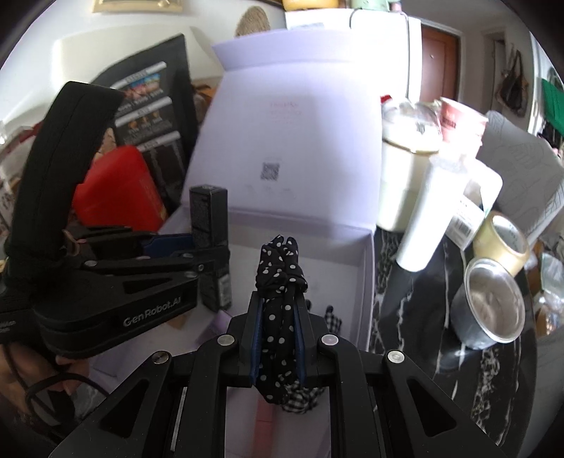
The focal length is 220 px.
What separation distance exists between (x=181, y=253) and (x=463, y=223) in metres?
0.326

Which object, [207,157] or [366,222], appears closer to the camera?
[366,222]

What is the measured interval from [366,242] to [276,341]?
0.471 feet

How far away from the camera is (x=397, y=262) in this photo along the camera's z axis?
230mm

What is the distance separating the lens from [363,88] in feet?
0.636

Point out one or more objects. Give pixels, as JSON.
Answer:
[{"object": "black polka-dot hair tie", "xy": [280, 278]}]

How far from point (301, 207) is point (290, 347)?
0.468ft

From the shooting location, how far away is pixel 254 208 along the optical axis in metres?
0.220

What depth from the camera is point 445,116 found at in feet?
0.683

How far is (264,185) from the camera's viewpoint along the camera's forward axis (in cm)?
21.8

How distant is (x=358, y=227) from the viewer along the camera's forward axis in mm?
192

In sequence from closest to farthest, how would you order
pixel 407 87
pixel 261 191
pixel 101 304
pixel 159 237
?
pixel 101 304, pixel 159 237, pixel 261 191, pixel 407 87

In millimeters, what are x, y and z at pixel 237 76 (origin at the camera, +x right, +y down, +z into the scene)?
(-57, -237, 245)

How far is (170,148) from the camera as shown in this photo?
238 millimetres

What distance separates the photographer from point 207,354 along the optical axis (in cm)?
6.5

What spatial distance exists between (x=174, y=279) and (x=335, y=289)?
0.531 feet

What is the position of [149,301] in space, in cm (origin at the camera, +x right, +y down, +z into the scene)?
(-5.4, 2.6, 7.8)

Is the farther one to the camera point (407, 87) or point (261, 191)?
point (407, 87)
